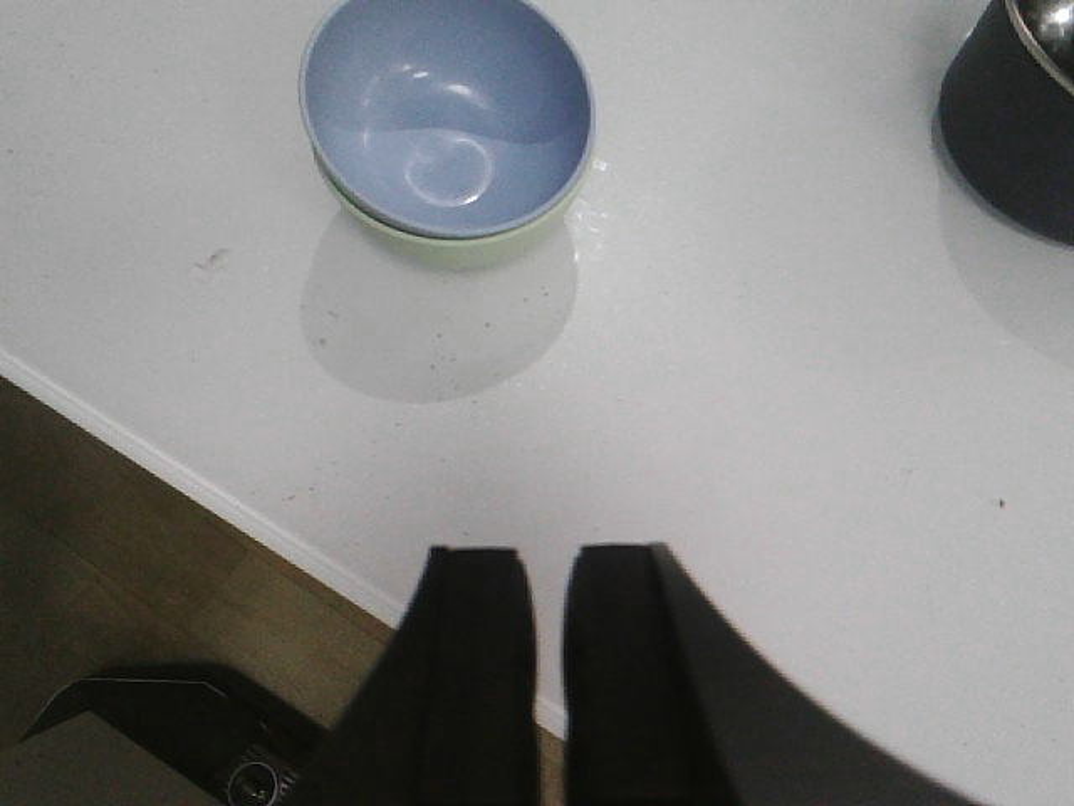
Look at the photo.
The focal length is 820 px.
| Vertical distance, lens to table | 0.367 m |
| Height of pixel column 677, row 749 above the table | 0.276 m |
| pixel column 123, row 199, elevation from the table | 0.000 m |
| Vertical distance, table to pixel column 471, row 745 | 0.279 m |
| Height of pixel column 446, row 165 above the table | 0.016 m |
